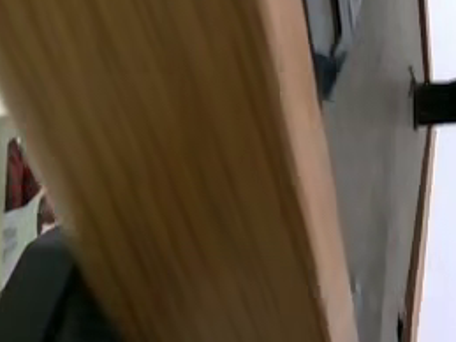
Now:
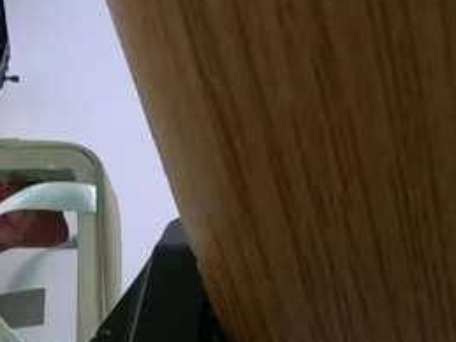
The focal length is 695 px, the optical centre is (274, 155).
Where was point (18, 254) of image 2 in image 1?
hidden
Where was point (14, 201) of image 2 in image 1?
hidden
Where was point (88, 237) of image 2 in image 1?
hidden
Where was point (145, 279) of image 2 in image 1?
on the gripper
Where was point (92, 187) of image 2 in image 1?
hidden
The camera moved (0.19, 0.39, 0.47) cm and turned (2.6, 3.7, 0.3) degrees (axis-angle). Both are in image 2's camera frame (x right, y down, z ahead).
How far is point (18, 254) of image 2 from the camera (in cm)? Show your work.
Same point in image 1: hidden, so can't triangulate
Depth ≈ 53.2 cm
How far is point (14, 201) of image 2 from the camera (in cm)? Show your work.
Same point in image 1: hidden, so can't triangulate
Depth ≈ 52.5 cm
